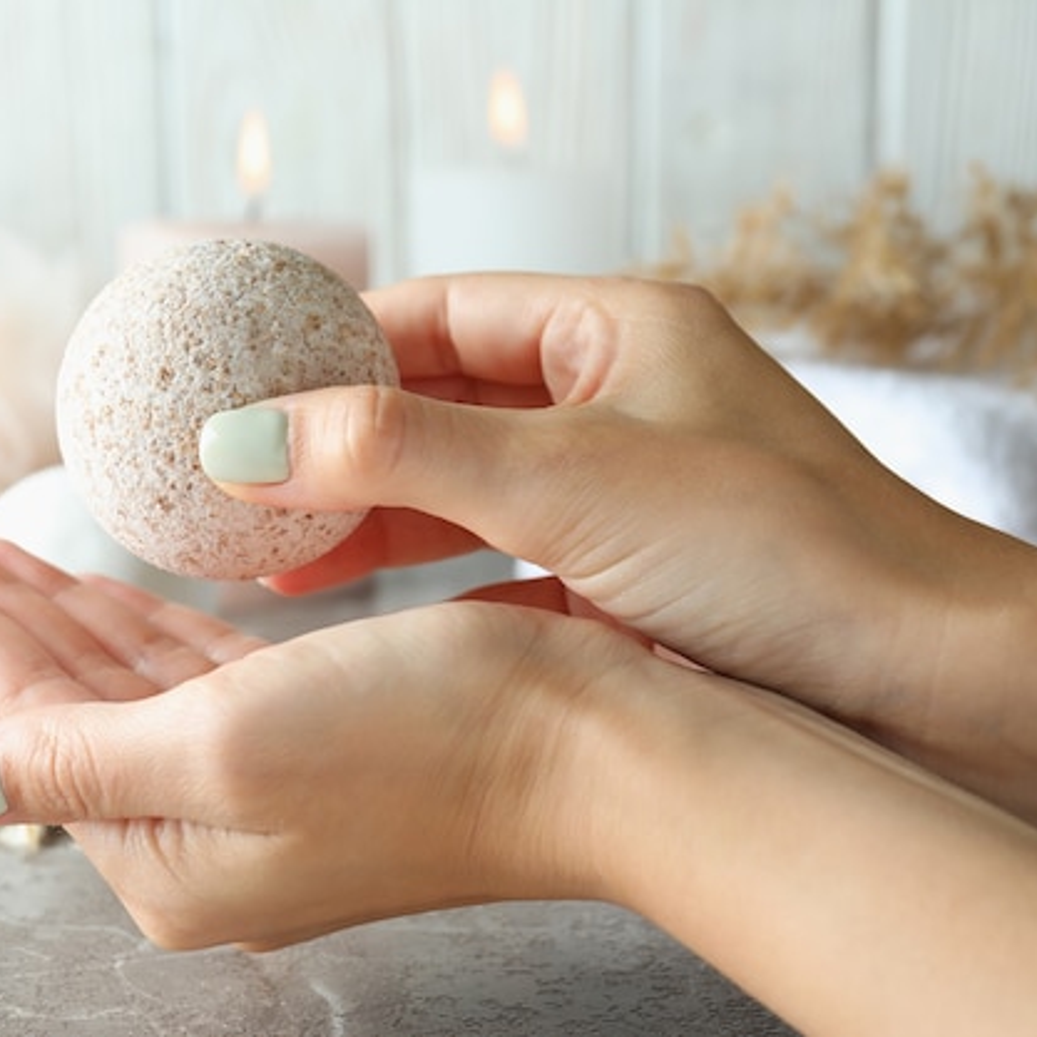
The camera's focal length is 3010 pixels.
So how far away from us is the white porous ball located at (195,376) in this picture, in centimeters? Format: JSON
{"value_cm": 63.7}
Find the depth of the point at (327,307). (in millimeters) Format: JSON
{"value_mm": 652}
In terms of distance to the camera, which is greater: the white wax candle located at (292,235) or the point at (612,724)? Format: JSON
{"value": "white wax candle located at (292,235)"}
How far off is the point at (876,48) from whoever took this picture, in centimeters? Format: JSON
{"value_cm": 109.6}
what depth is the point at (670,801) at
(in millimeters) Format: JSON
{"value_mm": 602}
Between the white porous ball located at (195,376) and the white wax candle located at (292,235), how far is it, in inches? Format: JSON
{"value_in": 12.6}
